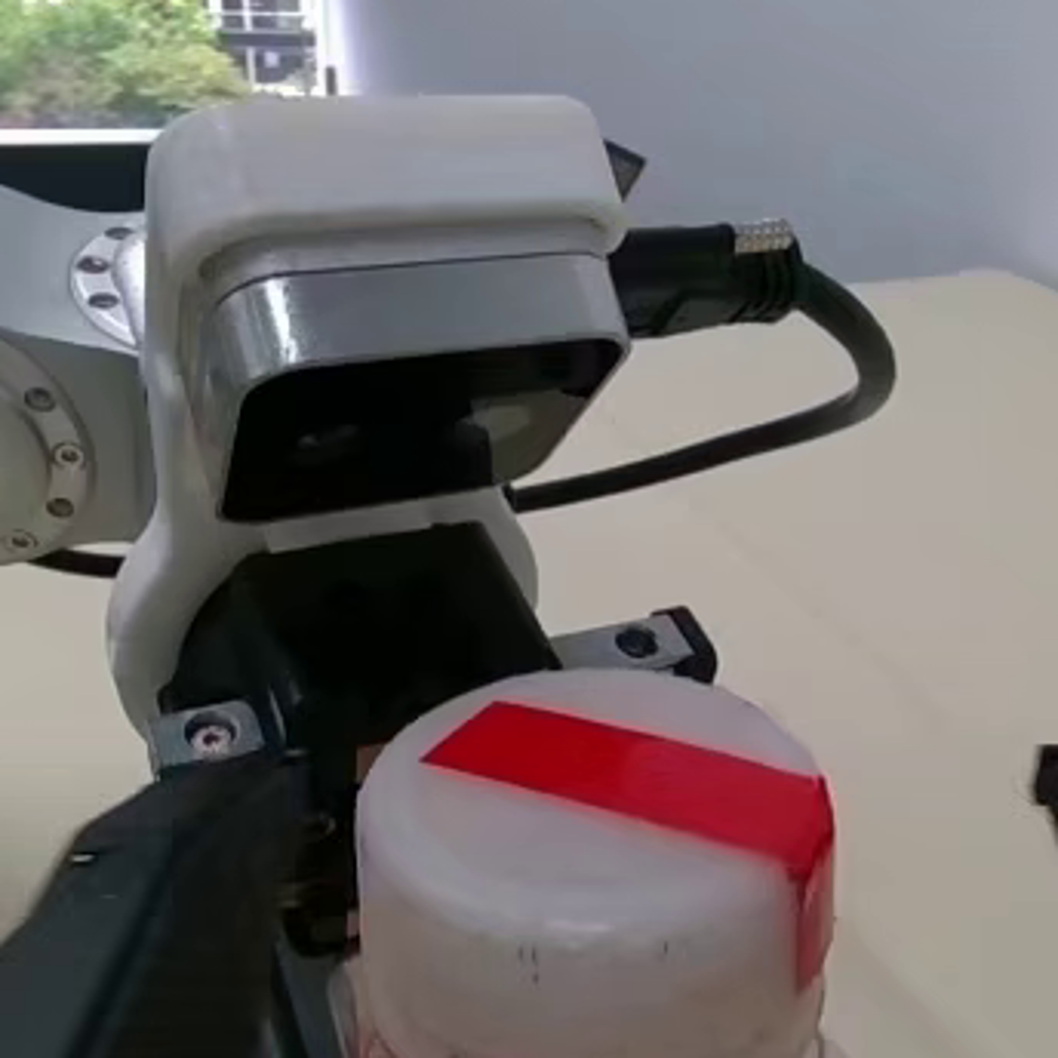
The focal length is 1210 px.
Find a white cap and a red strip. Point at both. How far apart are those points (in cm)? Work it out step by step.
White cap: pixel (598, 893), depth ≈ 8.9 cm
Red strip: pixel (711, 795), depth ≈ 9.7 cm
Difference across the image ≈ 1.1 cm
Depth difference = 9.7 − 8.9 = 0.8 cm
Straight-line distance = √(difference across the image² + depth difference²) = √(1.1² + 0.8²) = 1.4 cm
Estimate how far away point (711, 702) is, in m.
0.109
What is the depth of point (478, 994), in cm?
8.9
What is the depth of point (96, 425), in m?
0.204
